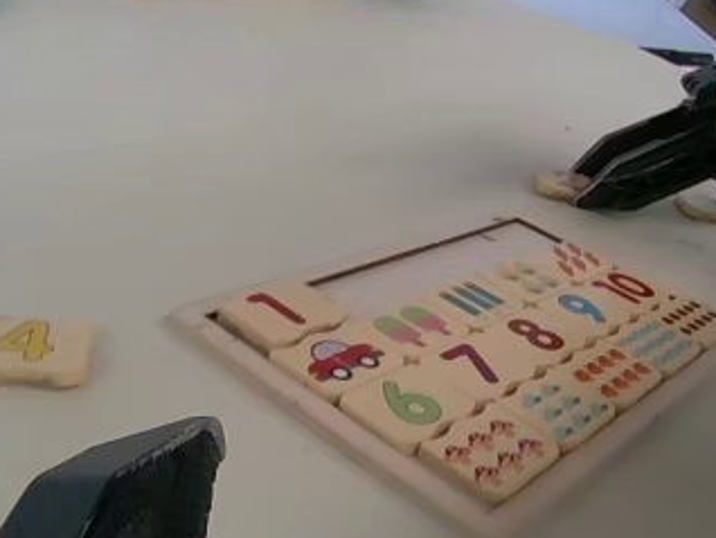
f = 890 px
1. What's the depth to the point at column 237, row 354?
Estimated at 26.5 cm.
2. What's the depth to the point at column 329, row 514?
Estimated at 21.2 cm.
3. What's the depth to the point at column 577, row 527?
Estimated at 22.3 cm.
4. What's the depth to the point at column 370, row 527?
Estimated at 21.0 cm.
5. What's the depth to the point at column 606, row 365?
Estimated at 29.5 cm.
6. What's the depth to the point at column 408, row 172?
Estimated at 44.5 cm.
